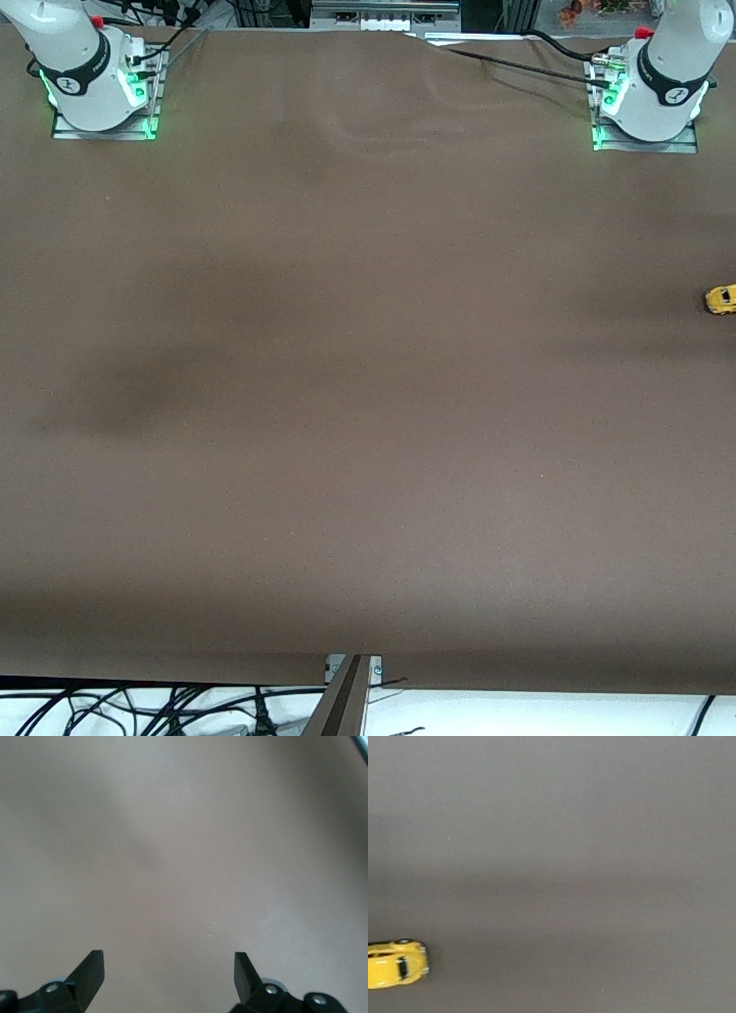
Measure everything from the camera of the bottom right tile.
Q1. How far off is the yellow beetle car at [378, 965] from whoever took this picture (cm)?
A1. 56 centimetres

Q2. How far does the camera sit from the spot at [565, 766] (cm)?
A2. 58 centimetres

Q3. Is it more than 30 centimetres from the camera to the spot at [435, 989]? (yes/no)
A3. yes

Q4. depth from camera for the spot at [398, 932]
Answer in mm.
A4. 613 millimetres

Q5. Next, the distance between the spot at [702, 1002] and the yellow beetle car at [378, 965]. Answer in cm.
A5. 36 centimetres

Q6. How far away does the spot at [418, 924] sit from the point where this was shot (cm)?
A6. 61 centimetres

